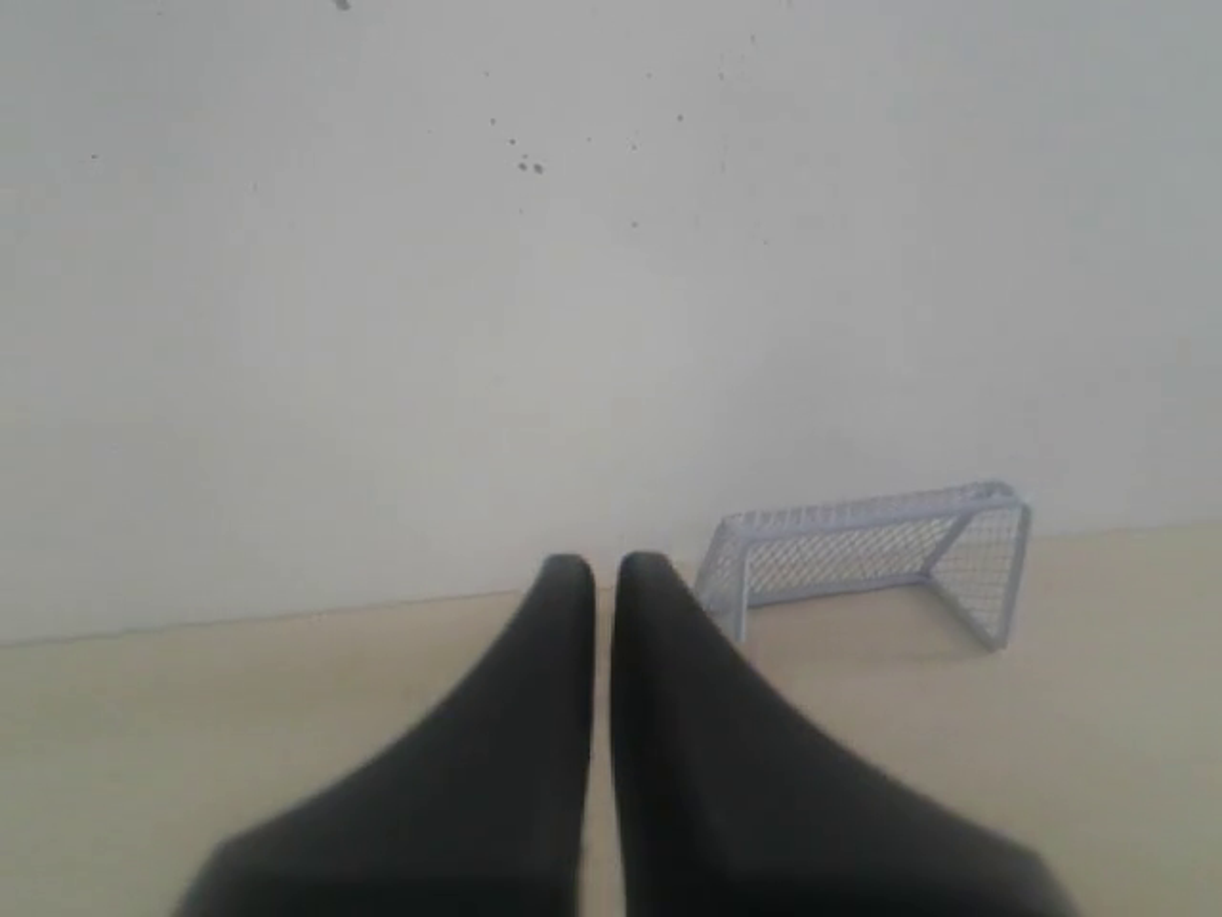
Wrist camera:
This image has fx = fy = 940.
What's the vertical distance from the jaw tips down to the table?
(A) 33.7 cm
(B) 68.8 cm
A
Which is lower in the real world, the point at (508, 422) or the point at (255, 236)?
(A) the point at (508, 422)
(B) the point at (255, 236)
A
